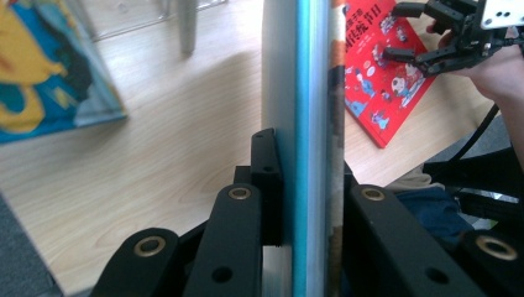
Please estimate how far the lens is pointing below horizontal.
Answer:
Approximately 69°
